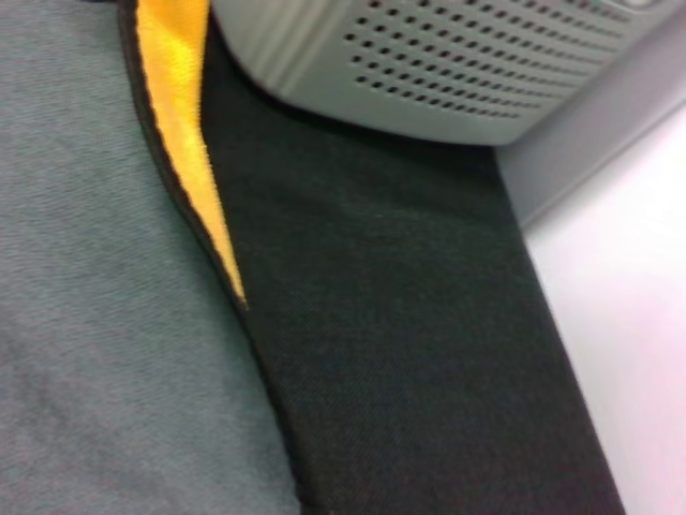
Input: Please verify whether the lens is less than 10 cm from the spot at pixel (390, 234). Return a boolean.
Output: False
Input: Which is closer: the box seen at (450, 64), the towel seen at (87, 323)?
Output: The towel.
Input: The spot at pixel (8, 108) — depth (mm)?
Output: 236 mm.
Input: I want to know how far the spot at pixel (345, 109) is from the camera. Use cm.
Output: 33.0 cm.
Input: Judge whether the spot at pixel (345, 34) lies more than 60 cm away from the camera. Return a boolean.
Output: False
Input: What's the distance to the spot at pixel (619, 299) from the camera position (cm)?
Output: 38.4 cm.
